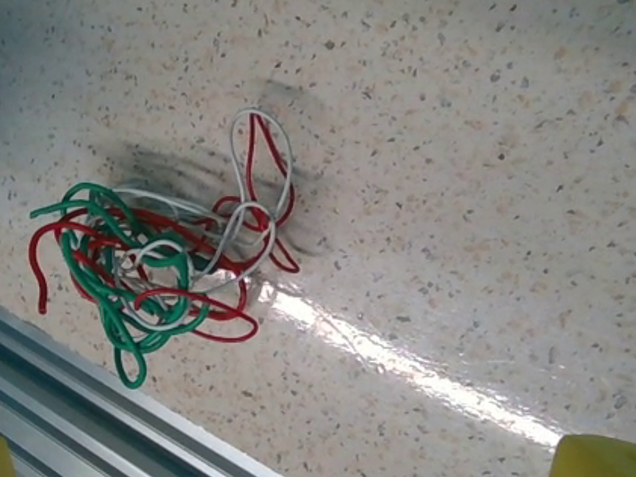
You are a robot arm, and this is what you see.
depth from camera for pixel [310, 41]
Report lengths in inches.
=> 9.1 in
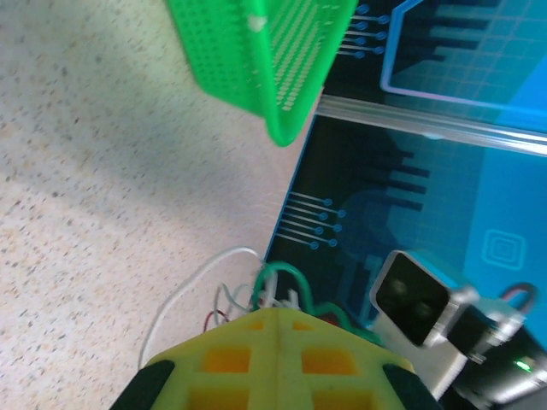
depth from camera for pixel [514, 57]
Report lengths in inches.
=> 23.2 in
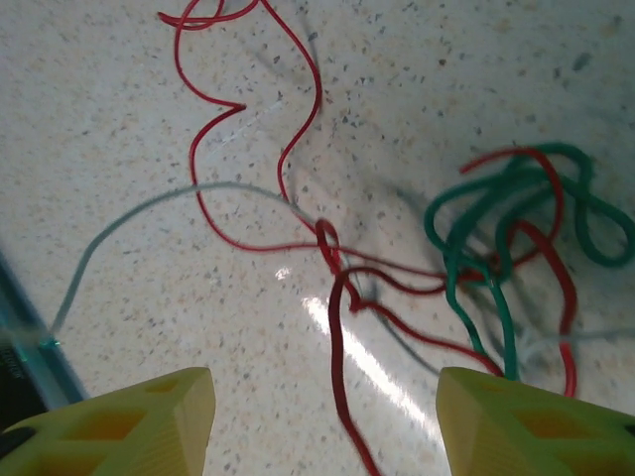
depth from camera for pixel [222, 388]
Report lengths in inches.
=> 7.7 in
